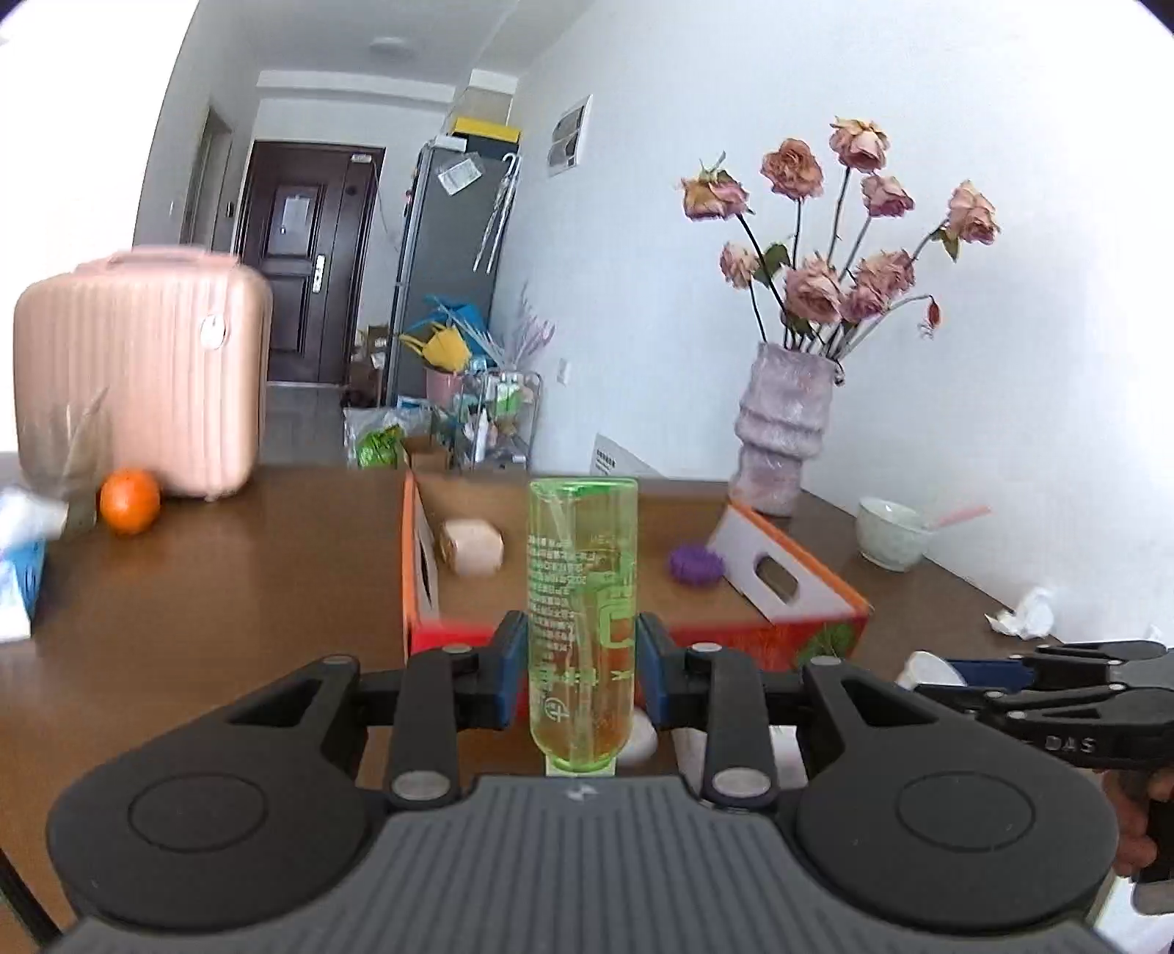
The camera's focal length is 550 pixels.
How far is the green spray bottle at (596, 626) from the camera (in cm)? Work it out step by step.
Real size ≈ 2.7 cm
Edges: (529, 626), (635, 627)
Size in pixels = √((635 - 529)² + (627 - 626)²) = 106 px
Distance from the camera = focal length · real size / size in pixels = 550 · 2.7 / 106 = 14.0 cm
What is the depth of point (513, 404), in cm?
209.7
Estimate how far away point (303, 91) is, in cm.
314.7
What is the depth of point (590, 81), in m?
1.921
